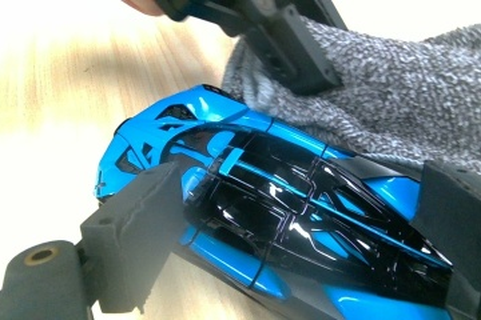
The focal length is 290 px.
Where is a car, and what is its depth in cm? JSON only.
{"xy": [298, 214], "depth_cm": 8.9}
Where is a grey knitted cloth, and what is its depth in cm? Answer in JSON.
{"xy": [445, 98], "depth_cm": 10.6}
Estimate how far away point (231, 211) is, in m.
0.091
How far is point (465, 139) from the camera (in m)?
0.107
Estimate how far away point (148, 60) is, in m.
0.175
